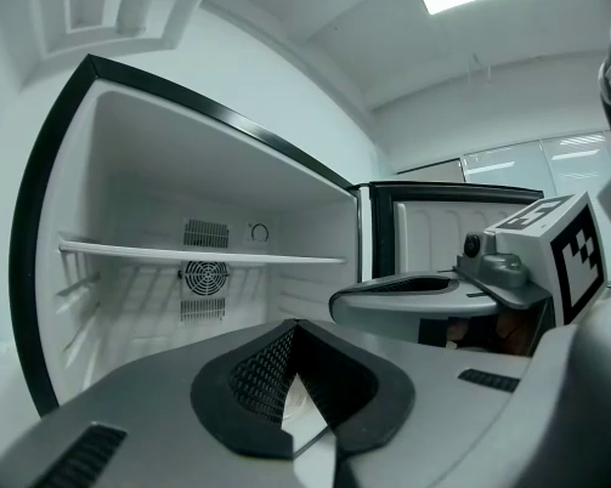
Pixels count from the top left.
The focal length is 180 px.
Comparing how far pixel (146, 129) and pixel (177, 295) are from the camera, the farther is pixel (177, 295).
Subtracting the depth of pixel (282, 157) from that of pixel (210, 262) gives 140 millimetres.
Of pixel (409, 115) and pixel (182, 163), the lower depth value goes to pixel (182, 163).
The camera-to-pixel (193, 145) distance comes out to 147 millimetres.
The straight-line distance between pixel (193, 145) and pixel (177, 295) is 262 millimetres.
